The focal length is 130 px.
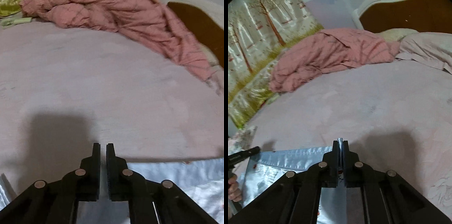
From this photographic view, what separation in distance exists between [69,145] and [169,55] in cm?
51.3

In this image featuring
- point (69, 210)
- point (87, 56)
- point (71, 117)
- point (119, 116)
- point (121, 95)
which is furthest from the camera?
point (87, 56)

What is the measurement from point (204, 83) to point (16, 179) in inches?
25.64

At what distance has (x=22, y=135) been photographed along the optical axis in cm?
13.6

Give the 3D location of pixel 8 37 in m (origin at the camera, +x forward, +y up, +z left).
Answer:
(0.291, 0.268, 0.357)

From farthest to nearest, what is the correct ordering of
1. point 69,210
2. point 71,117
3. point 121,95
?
point 121,95 > point 71,117 > point 69,210

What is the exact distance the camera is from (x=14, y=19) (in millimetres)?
390

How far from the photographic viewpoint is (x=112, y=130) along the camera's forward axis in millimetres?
183

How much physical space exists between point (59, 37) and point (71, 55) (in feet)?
0.47

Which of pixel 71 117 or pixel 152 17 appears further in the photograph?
pixel 152 17

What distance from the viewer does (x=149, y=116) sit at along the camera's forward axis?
0.22 m

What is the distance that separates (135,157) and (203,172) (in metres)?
0.14

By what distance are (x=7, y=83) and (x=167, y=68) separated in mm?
441

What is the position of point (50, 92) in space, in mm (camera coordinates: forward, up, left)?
(194, 32, 99)

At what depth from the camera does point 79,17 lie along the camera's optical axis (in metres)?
0.43

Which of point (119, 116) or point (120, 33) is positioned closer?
point (119, 116)

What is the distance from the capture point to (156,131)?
20.7 centimetres

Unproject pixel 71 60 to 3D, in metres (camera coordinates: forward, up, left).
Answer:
(0.271, 0.118, 0.091)

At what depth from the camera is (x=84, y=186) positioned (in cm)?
6.4

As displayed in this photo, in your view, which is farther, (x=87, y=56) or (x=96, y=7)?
(x=96, y=7)

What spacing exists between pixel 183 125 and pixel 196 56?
42.3 centimetres

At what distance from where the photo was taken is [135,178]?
6.8 cm

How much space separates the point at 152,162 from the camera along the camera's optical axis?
169 millimetres
